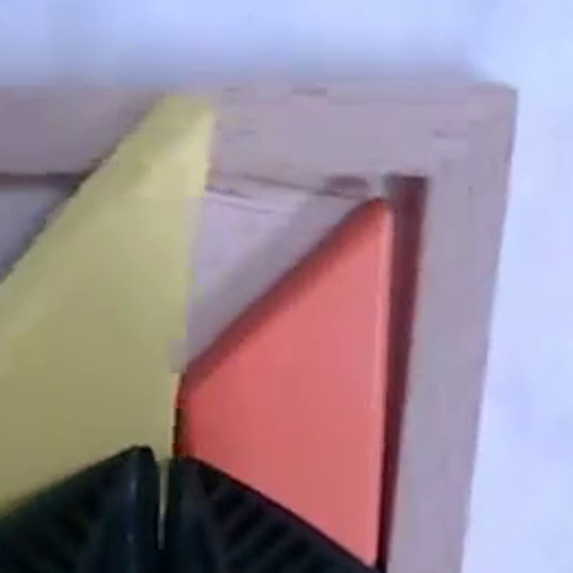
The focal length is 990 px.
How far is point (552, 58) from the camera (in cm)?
11.5
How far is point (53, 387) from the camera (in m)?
0.120
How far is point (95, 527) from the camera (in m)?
0.110
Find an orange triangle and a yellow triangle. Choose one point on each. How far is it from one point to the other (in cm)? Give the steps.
Orange triangle: at (282, 409), depth ~ 12.3 cm
Yellow triangle: at (58, 380), depth ~ 12.0 cm
Difference in the image plane ~ 2.8 cm
Depth difference = 12.3 - 12.0 = 0.3 cm
Total distance = sqrt(difference in the image plane**2 + depth difference**2) = sqrt(2.8**2 + 0.3**2) = 2.8 cm
